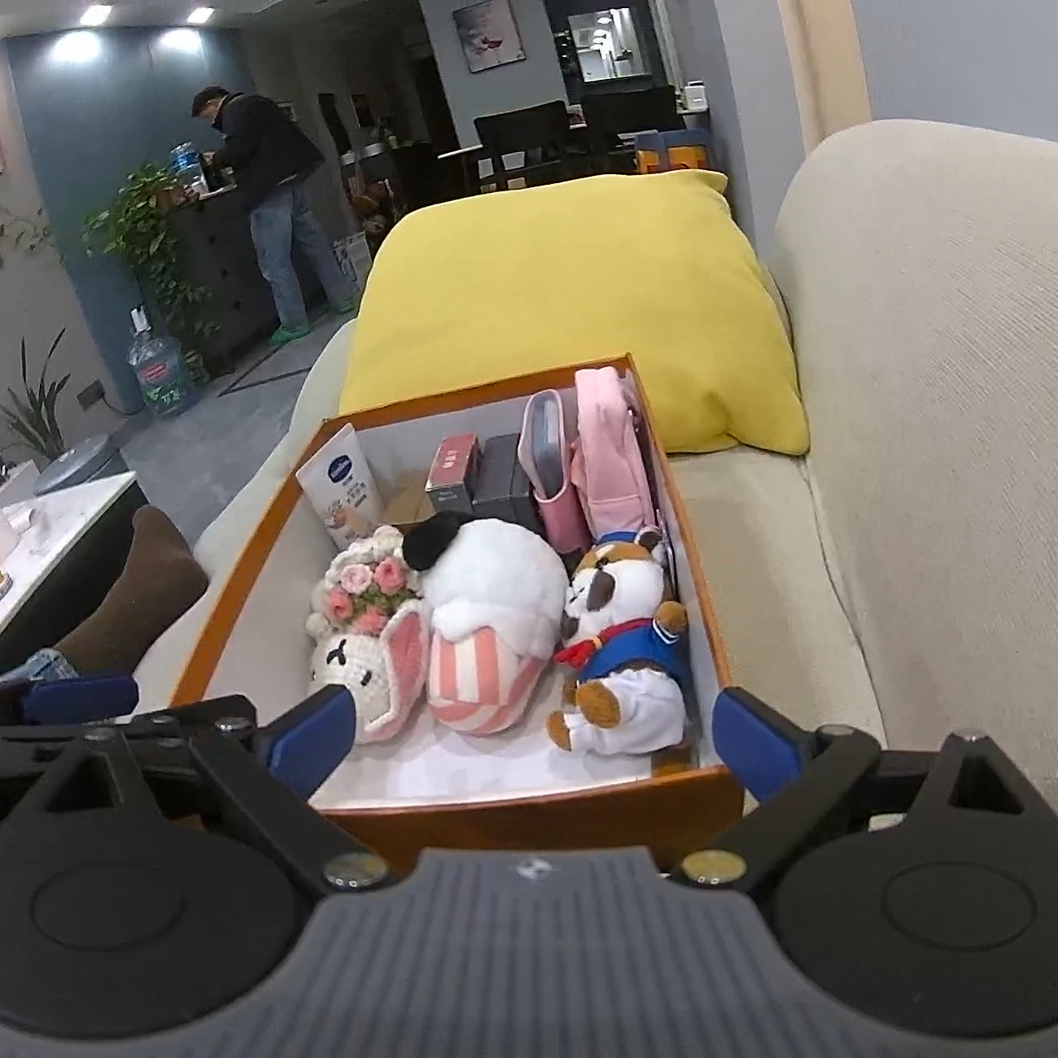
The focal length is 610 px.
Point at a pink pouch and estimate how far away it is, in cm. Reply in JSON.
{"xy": [544, 446], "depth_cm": 34.7}
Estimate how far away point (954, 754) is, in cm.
7.2
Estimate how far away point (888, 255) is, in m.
0.337
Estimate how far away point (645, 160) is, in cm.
208.5
